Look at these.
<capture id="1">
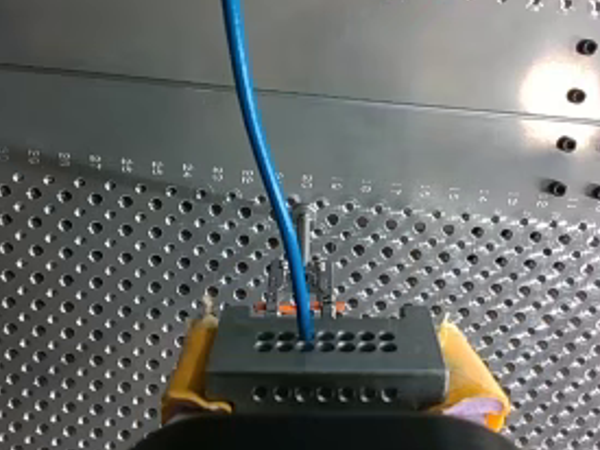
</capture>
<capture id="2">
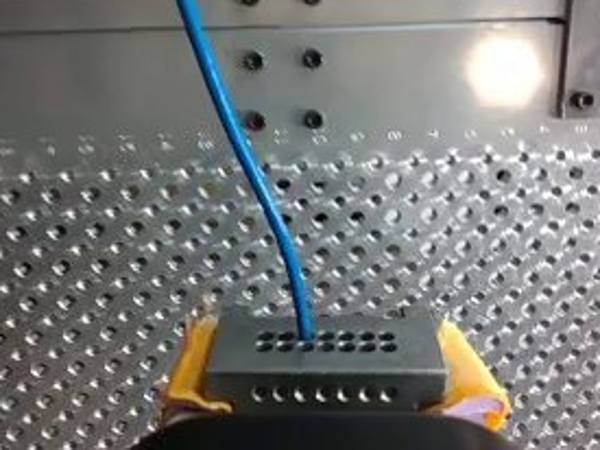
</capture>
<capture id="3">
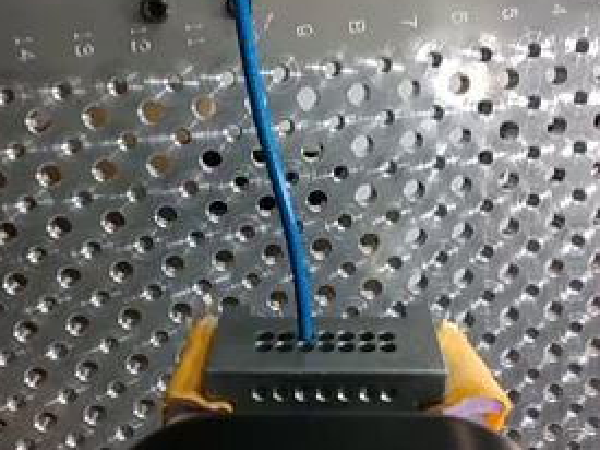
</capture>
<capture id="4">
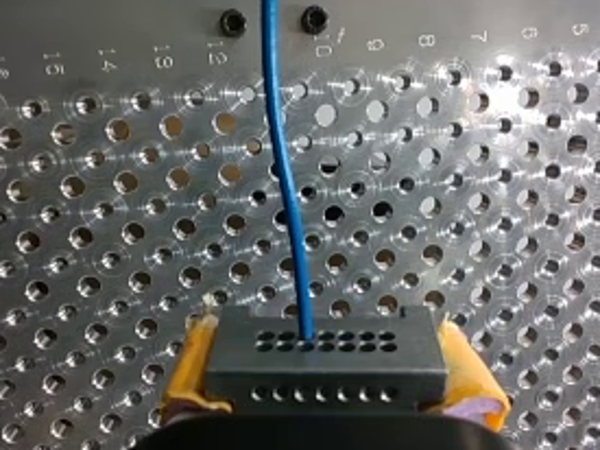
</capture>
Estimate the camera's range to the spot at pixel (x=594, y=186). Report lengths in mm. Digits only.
269
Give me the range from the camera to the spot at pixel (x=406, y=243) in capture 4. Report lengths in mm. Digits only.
270
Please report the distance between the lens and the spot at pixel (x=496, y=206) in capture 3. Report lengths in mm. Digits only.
273
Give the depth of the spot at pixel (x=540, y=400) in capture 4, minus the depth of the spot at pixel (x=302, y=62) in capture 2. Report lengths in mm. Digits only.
-47
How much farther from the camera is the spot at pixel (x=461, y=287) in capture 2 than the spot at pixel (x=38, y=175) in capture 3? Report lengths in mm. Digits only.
123
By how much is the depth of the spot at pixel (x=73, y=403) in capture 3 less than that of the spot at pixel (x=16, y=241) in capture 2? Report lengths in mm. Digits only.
81
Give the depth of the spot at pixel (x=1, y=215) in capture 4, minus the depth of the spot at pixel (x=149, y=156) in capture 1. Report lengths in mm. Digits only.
-177
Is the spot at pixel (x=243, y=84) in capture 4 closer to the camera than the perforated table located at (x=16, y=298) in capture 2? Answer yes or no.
yes
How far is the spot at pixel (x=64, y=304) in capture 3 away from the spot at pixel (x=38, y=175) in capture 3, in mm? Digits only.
51
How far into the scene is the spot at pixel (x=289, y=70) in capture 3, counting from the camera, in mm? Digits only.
252
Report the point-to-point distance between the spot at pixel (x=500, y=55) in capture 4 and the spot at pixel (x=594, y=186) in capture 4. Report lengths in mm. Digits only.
67
